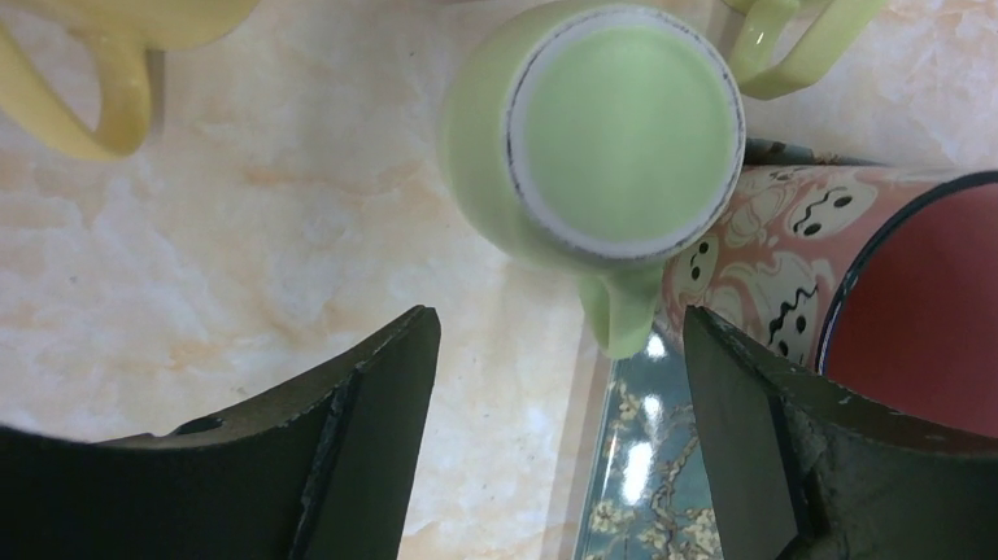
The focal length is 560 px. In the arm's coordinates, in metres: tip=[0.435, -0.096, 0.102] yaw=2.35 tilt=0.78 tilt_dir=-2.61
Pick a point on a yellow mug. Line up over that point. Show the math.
Yellow mug: pixel (130, 3)
Spot straight below the gripper: (513, 273)
Offset right in the image ~ -0.110 m
Offset up in the image ~ 0.085 m
Image right, in the arm's axes = (cos(yaw), sin(yaw)) = (cos(2.35), sin(2.35)) = (-0.703, 0.711)
Image up, in the arm's axes = (-sin(yaw), cos(yaw)) = (-0.711, -0.703)
Move = offset right * image right + offset up * image up = -0.110 * (-0.703, 0.711) + 0.085 * (-0.711, -0.703) = (0.017, -0.138) m
New position = tip + move = (0.435, -0.096) + (0.017, -0.138) = (0.452, -0.234) m
Length of the move = sqrt(0.017**2 + (-0.138)**2) = 0.139 m
Already lined up (within 0.02 m)? 0.139 >= 0.02, so no
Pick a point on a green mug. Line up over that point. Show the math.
Green mug: pixel (623, 132)
Spot straight below the gripper: (513, 273)
Offset right in the image ~ 0.009 m
Offset up in the image ~ 0.047 m
Image right, in the arm's axes = (cos(yaw), sin(yaw)) = (cos(2.35), sin(2.35)) = (-0.703, 0.711)
Image up, in the arm's axes = (-sin(yaw), cos(yaw)) = (-0.711, -0.703)
Move = offset right * image right + offset up * image up = 0.009 * (-0.703, 0.711) + 0.047 * (-0.711, -0.703) = (-0.040, -0.027) m
New position = tip + move = (0.435, -0.096) + (-0.040, -0.027) = (0.395, -0.123) m
Length of the move = sqrt((-0.040)**2 + (-0.027)**2) = 0.048 m
Already lined up (within 0.02 m)? 0.048 >= 0.02, so no
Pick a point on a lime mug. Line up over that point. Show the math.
Lime mug: pixel (844, 9)
Spot straight below the gripper: (513, 273)
Offset right in the image ~ 0.088 m
Offset up in the image ~ 0.088 m
Image right, in the arm's axes = (cos(yaw), sin(yaw)) = (cos(2.35), sin(2.35)) = (-0.703, 0.711)
Image up, in the arm's axes = (-sin(yaw), cos(yaw)) = (-0.711, -0.703)
Move = offset right * image right + offset up * image up = 0.088 * (-0.703, 0.711) + 0.088 * (-0.711, -0.703) = (-0.124, 0.001) m
New position = tip + move = (0.435, -0.096) + (-0.124, 0.001) = (0.311, -0.095) m
Length of the move = sqrt((-0.124)**2 + 0.001**2) = 0.124 m
Already lined up (within 0.02 m)? 0.124 >= 0.02, so no
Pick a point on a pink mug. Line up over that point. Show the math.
Pink mug: pixel (961, 301)
Spot straight below the gripper: (513, 273)
Offset right in the image ~ 0.121 m
Offset up in the image ~ 0.001 m
Image right, in the arm's axes = (cos(yaw), sin(yaw)) = (cos(2.35), sin(2.35)) = (-0.703, 0.711)
Image up, in the arm's axes = (-sin(yaw), cos(yaw)) = (-0.711, -0.703)
Move = offset right * image right + offset up * image up = 0.121 * (-0.703, 0.711) + 0.001 * (-0.711, -0.703) = (-0.086, 0.085) m
New position = tip + move = (0.435, -0.096) + (-0.086, 0.085) = (0.349, -0.011) m
Length of the move = sqrt((-0.086)**2 + 0.085**2) = 0.121 m
Already lined up (within 0.02 m)? 0.121 >= 0.02, so no
